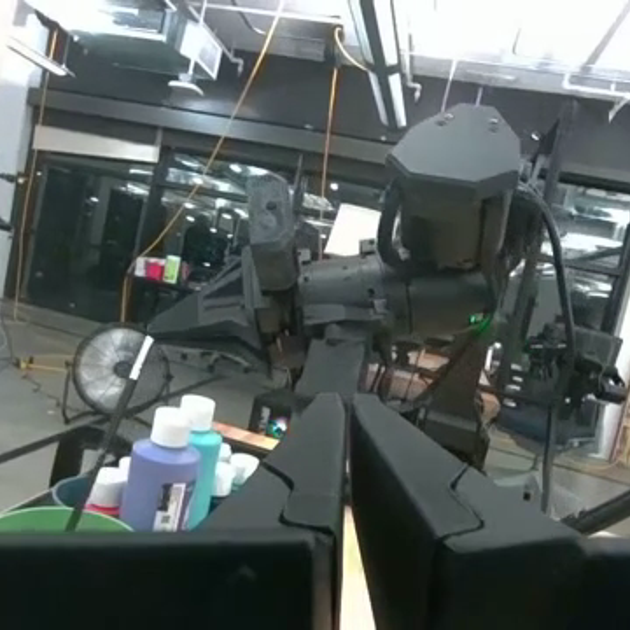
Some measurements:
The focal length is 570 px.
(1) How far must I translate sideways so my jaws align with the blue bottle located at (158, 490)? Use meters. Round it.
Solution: Left by 0.11m.
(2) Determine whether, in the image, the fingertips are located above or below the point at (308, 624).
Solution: Above.
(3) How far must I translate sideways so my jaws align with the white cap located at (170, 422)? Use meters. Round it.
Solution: Left by 0.11m.
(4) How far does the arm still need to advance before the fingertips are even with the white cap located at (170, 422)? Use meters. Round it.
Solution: 0.27m.
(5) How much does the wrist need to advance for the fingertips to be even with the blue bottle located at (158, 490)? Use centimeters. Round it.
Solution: 23cm.
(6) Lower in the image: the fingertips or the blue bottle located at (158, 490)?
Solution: The blue bottle located at (158, 490).
